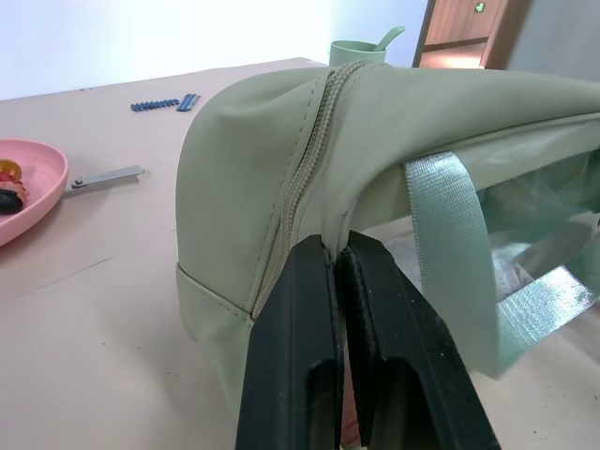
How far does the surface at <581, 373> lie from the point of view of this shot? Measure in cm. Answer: 22.3 cm.
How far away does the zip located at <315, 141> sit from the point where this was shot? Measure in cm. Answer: 11.4 cm.
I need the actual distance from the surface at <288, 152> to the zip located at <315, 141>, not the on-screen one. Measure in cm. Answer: 1.0 cm.
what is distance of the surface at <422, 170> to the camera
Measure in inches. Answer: 3.8 in.
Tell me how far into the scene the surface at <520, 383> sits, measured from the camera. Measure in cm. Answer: 21.3 cm.
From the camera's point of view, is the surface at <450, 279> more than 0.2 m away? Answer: Nope.
